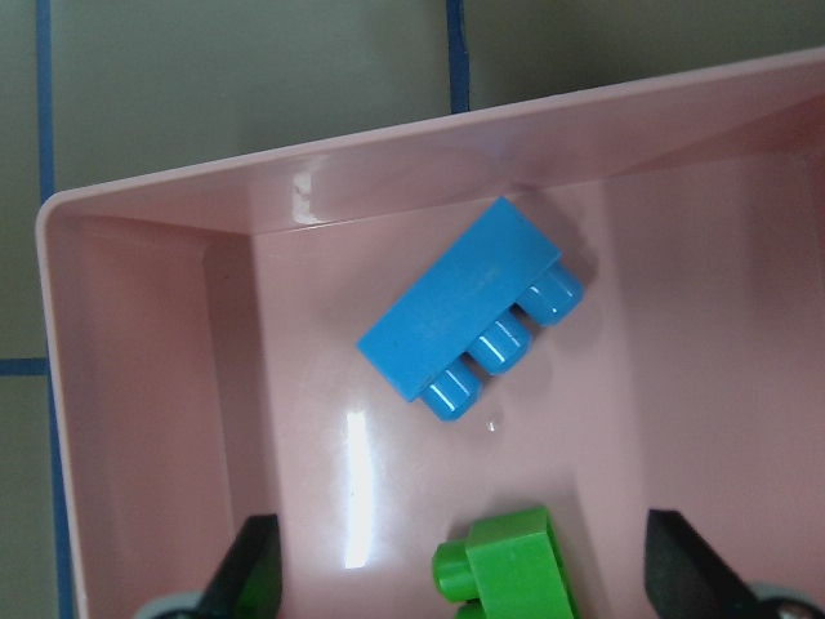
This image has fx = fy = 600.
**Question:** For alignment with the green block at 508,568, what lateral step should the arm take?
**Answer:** Right by 30 mm

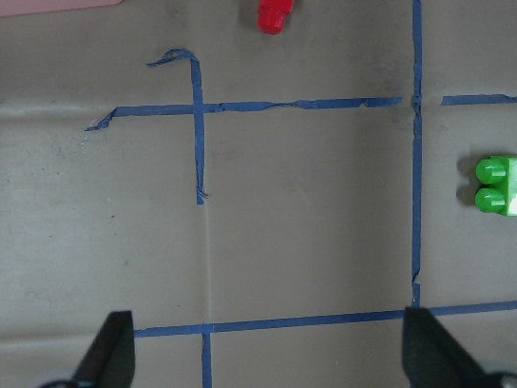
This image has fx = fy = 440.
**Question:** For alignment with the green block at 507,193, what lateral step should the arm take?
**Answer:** Right by 276 mm

